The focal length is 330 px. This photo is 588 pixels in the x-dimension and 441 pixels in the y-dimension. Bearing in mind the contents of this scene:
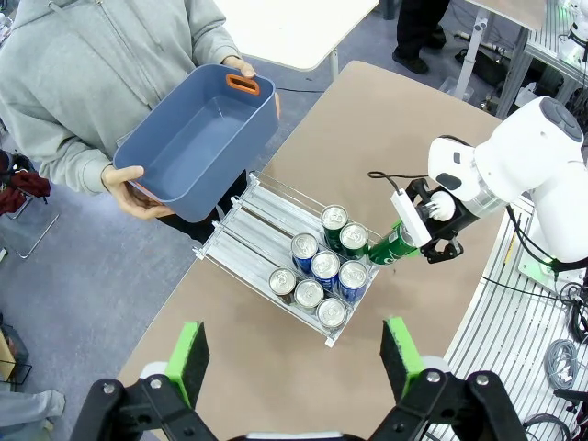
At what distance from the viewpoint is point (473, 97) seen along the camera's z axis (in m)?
1.976

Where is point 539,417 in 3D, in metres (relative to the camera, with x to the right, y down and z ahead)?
(0.649, 0.518, 0.590)

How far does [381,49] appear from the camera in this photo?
7.375 ft

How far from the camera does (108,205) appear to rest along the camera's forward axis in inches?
78.19

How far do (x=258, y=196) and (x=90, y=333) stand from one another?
156.5cm

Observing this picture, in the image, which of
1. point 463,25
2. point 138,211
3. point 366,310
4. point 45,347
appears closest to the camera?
point 138,211

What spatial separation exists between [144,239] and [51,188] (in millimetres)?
1176

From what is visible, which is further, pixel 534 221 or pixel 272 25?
pixel 272 25

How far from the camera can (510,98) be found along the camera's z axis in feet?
4.902

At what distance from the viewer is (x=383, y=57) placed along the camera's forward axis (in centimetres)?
220.7

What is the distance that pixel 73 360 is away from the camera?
1.552 m

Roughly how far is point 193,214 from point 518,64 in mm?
1720

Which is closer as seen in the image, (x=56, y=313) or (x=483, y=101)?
(x=56, y=313)

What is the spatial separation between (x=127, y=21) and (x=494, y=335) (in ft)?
3.580

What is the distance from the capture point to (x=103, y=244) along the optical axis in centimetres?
186.0

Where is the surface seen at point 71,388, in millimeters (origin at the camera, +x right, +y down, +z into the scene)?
(-1351, 992, 1478)

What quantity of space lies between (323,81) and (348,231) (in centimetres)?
190.2

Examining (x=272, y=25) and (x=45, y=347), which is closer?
(x=272, y=25)

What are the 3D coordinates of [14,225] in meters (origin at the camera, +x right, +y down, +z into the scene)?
(-2.379, 0.021, 2.061)

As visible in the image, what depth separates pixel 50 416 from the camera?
1.339 m

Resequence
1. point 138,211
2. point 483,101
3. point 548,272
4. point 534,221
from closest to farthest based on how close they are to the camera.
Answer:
point 138,211 < point 548,272 < point 534,221 < point 483,101

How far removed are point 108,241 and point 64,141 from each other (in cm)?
153.3

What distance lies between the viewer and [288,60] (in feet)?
3.353
